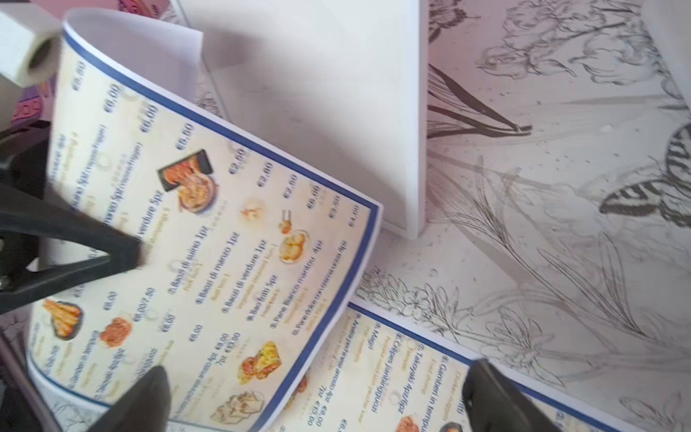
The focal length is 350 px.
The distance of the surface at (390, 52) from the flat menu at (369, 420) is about 9.4 in.
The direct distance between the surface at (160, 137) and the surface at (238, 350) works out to 5.4 in.
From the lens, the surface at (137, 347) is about 8.3 in away.
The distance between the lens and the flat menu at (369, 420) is 10.7 in.
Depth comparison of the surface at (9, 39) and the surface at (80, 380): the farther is the surface at (80, 380).
